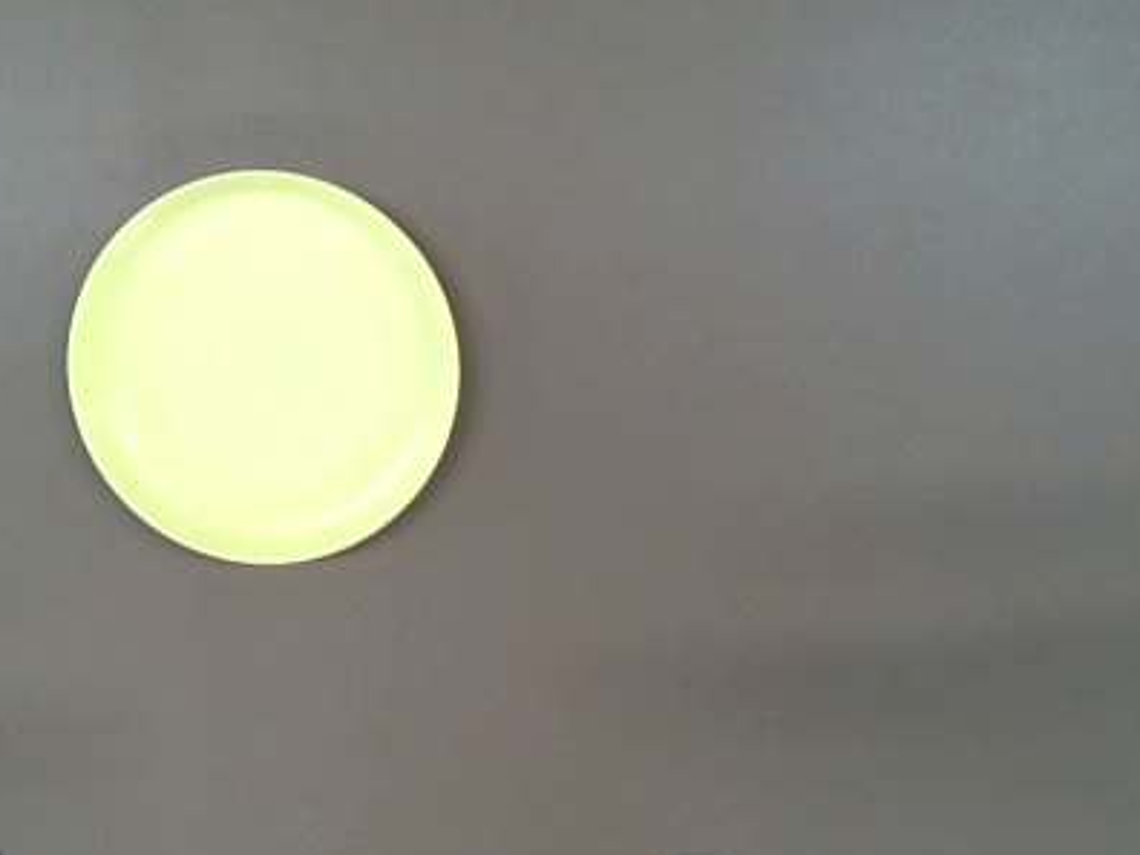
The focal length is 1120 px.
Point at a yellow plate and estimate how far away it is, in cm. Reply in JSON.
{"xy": [263, 367], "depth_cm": 53.3}
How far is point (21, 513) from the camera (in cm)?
55.4
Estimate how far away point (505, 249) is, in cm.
52.4
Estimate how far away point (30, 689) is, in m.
0.57
